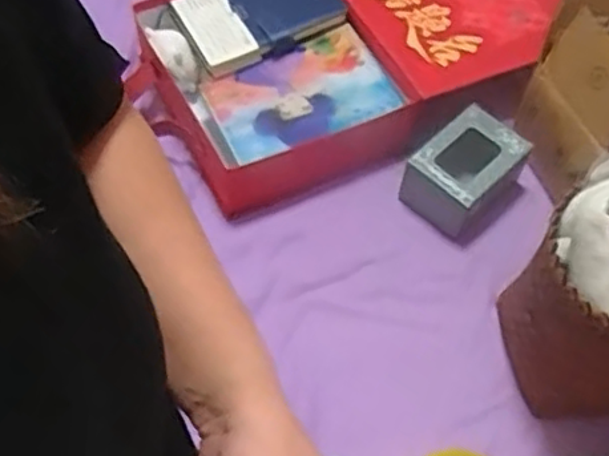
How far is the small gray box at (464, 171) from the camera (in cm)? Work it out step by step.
Endpoints: (503, 123), (420, 217)
Actual size ≈ 13.4 cm
Size in pixels = √((503 - 420)² + (217 - 123)²) = 125 px
Focal length ≈ 760 px
Distance = focal length · actual size / size in pixels = 760 · 13.4 / 125 = 81.5 cm
